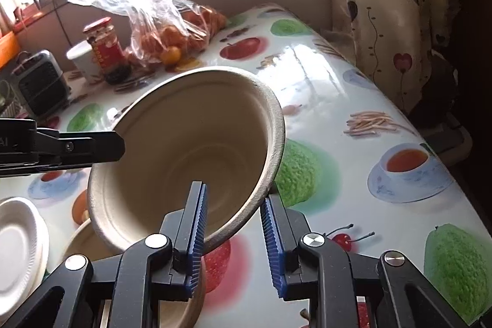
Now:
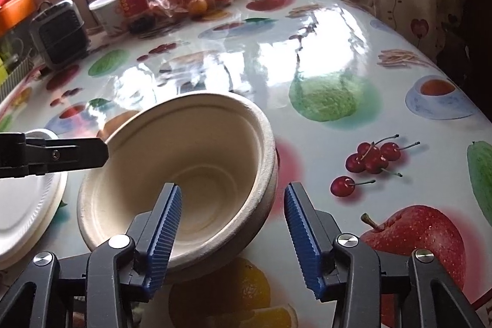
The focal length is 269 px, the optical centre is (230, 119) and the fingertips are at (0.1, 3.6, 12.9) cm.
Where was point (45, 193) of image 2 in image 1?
[31, 260]
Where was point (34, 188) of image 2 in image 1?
[21, 254]
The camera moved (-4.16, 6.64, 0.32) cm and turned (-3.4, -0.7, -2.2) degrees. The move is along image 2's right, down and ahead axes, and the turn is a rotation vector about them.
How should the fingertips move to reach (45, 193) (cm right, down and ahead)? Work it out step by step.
In image 1: (31, 260)
Lens distortion: too large to triangulate
Depth: about 20.0 cm
Right of the camera: about -17.1 cm
Down from the camera: about 6.9 cm
Offset = (right, down, depth) - fingertips = (-17.1, 6.9, 20.0) - (0.1, 3.6, 12.9) = (-17.2, 3.3, 7.1) cm
Between the fingers? no
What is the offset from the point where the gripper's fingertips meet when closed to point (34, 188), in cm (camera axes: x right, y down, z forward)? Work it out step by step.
In image 1: (21, 254)
Lens distortion: too large to triangulate
Depth: about 22.4 cm
Right of the camera: about -20.9 cm
Down from the camera: about 7.3 cm
Offset = (right, down, depth) - fingertips = (-20.9, 7.3, 22.4) - (0.1, 3.6, 12.9) = (-21.0, 3.7, 9.5) cm
Between the fingers? no
